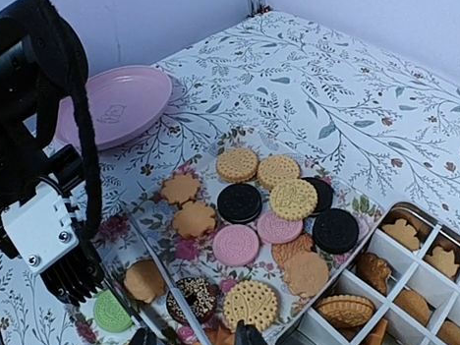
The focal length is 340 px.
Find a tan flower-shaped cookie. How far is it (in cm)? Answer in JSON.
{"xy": [195, 219], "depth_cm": 33.0}
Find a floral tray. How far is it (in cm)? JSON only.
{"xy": [188, 258], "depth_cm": 31.7}
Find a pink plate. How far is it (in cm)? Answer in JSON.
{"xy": [129, 96], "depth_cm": 52.7}
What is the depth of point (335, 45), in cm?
53.7
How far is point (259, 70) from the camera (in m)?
0.520
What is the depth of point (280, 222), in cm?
31.1
